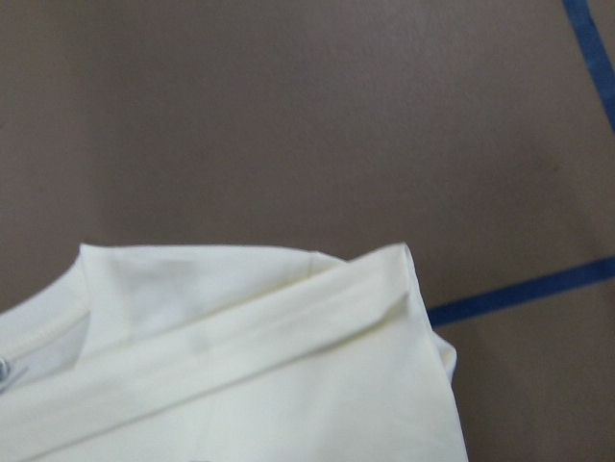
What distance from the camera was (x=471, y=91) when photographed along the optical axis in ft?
0.73

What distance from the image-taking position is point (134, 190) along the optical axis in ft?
0.84

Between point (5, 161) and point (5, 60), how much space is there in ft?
0.21

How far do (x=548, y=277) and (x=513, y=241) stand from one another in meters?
0.02

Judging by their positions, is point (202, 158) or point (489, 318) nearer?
point (489, 318)

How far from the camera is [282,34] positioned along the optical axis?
24.3 centimetres

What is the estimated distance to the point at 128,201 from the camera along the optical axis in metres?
0.26

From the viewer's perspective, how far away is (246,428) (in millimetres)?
233

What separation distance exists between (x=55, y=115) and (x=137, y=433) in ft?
0.63

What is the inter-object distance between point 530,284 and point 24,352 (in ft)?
0.93

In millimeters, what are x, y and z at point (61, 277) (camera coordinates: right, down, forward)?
(-144, 28, 259)

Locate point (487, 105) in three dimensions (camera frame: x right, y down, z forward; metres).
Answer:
(0.089, -0.061, 0.220)

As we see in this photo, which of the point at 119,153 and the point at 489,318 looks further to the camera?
the point at 119,153

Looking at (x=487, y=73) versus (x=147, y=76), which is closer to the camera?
(x=487, y=73)

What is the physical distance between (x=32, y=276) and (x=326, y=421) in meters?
0.19

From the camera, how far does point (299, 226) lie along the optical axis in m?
0.24

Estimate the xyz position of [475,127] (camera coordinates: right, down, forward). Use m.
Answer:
(0.083, -0.051, 0.221)

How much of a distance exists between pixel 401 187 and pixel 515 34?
0.305ft

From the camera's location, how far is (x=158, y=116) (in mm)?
256

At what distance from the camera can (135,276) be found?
249 mm

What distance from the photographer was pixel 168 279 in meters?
0.25
